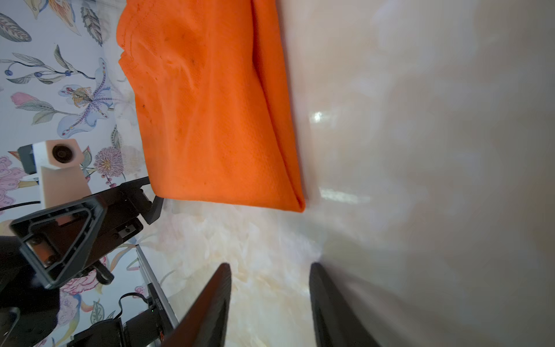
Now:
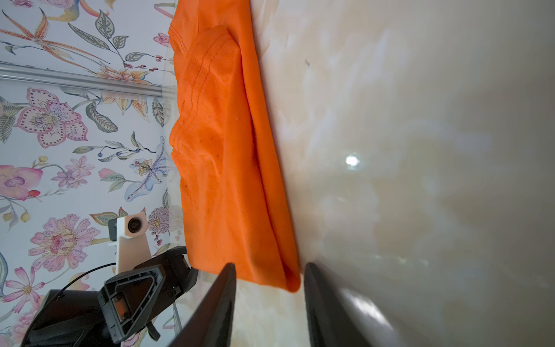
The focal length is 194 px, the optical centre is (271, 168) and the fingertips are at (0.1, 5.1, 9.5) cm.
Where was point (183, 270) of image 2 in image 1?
[145, 203]
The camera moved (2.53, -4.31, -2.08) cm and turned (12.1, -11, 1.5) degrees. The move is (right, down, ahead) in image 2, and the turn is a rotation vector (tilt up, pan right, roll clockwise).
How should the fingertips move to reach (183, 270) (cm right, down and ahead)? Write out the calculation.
Same point in image 1: (145, 203)
Lens distortion: small, but non-square pixels can throw off triangulation
Depth by eye ≈ 29.1 cm
Right of the camera ≈ -13.2 cm
Down from the camera ≈ 14.3 cm
From the fingertips = (right, down, depth) - fingertips = (-13.2, 14.3, 29.1) - (0.1, 5.1, 9.5) = (-13.3, 9.2, 19.6) cm
Would closing now pinch that exact spot? no
